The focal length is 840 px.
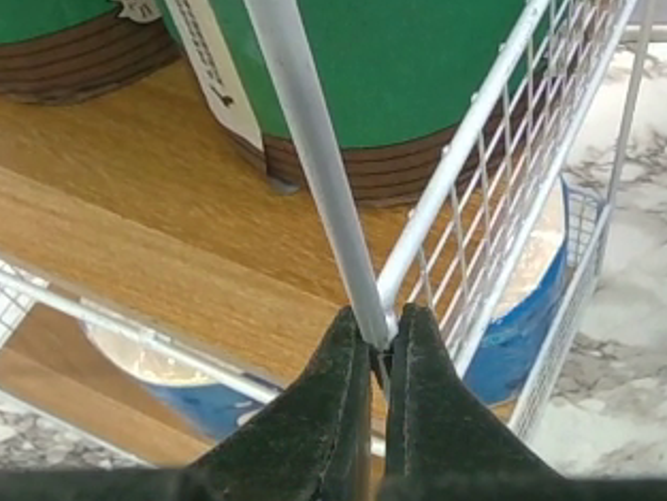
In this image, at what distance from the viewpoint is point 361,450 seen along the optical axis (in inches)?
3.39

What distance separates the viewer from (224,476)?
8.0cm

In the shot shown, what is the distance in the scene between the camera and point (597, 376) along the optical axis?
17.32 inches

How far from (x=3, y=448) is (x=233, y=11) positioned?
1.287ft

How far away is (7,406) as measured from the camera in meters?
0.50

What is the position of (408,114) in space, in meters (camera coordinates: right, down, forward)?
(0.017, -0.031, 0.190)

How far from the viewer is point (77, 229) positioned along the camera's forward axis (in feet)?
0.76

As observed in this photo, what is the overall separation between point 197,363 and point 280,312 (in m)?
0.02

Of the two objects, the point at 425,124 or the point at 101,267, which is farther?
the point at 101,267

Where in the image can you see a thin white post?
(265, 22)

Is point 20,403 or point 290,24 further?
point 20,403

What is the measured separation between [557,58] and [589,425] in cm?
28.5

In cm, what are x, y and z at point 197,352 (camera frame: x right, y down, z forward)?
(-3.3, 2.5, 21.2)

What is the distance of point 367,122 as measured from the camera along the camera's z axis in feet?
0.63

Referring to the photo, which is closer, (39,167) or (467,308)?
(467,308)

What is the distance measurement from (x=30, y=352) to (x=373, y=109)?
1.218 feet

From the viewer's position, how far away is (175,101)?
24.7 centimetres

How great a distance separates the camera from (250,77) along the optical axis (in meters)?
0.18
